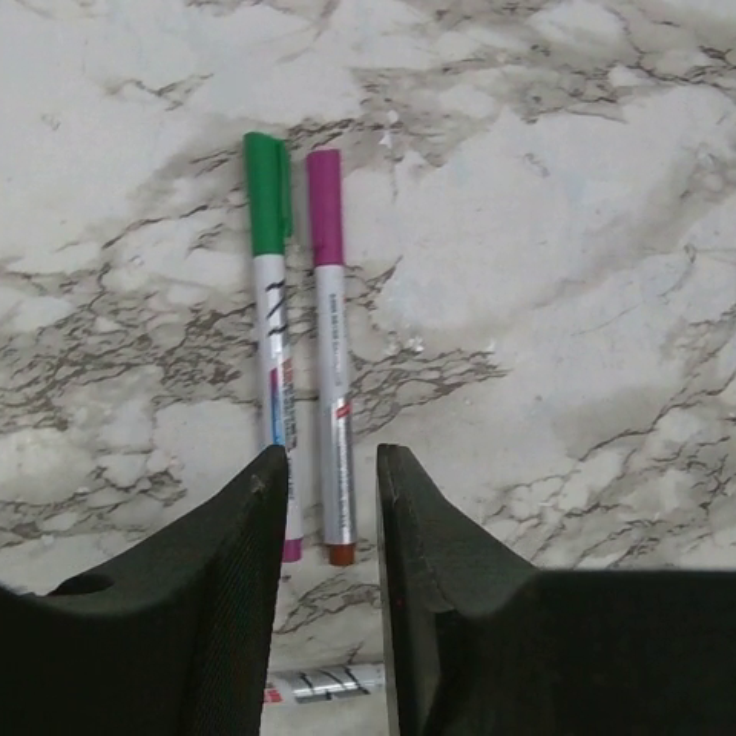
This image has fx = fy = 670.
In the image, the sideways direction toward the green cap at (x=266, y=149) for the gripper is left.
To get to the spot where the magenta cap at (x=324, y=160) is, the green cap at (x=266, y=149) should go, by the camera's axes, 19 millimetres right, 1 millimetre down and 7 millimetres forward.
